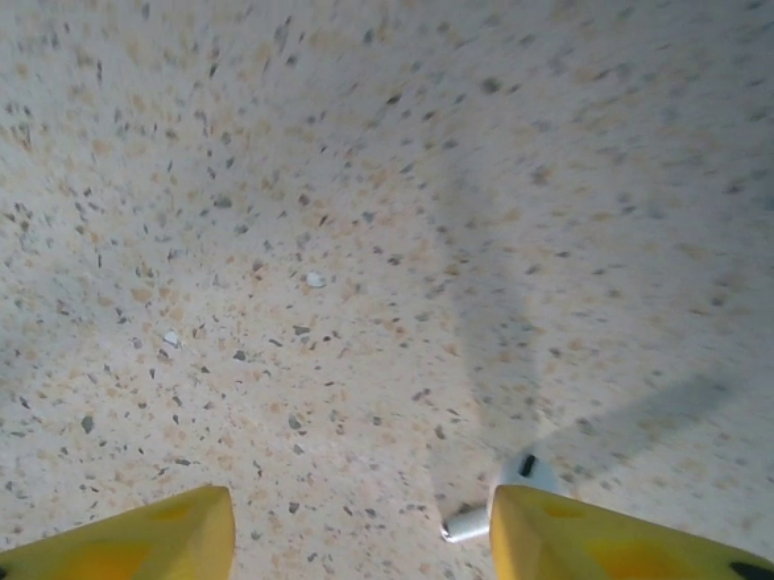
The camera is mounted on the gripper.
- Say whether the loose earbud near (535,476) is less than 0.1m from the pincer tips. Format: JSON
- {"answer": true}
